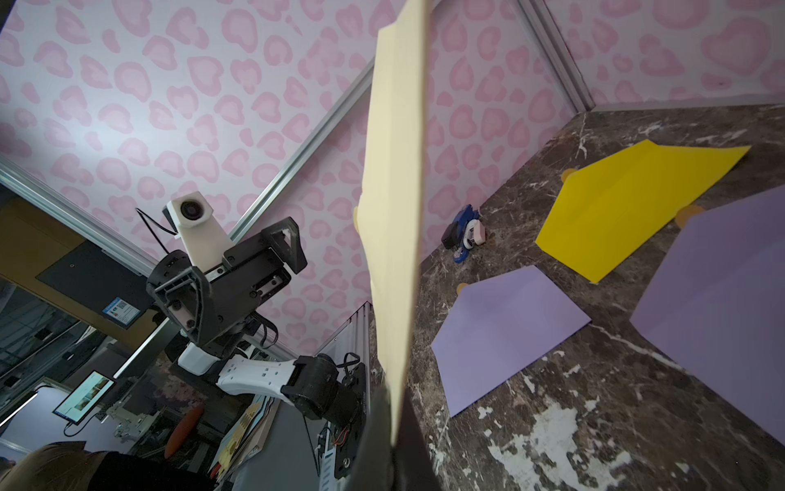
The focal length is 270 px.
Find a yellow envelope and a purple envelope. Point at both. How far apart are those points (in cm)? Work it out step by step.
Yellow envelope: at (620, 198), depth ≈ 40.6 cm
Purple envelope: at (513, 316), depth ≈ 41.8 cm
Difference in the image plane ≈ 22.5 cm
Depth difference = 41.8 - 40.6 = 1.2 cm
Distance = √(difference in the image plane² + depth difference²) = √(22.5² + 1.2²) = 22.5 cm
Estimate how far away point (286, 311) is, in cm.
82.1
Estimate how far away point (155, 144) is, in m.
0.628
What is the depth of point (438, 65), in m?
0.612
